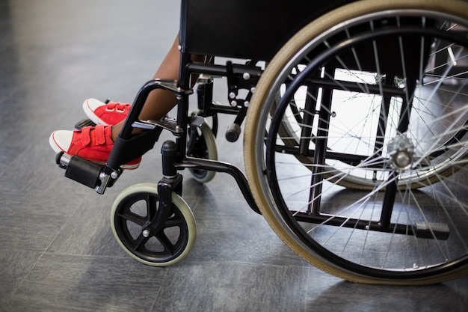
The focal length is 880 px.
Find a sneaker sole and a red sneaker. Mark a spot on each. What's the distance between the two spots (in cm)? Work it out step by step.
Sneaker sole: at (61, 150), depth ≈ 200.4 cm
Red sneaker: at (88, 144), depth ≈ 199.0 cm
Gap across the image ≈ 6.5 cm
Depth gap = 200.4 - 199.0 = 1.4 cm
Total distance = √(gap across the image² + depth gap²) = √(6.5² + 1.4²) = 6.6 cm
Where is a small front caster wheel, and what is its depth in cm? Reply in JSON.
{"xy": [145, 239], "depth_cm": 195.2}
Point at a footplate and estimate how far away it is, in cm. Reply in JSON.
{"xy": [87, 172], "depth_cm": 195.0}
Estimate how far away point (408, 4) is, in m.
1.606
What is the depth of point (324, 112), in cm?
192.6
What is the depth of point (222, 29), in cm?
171.8
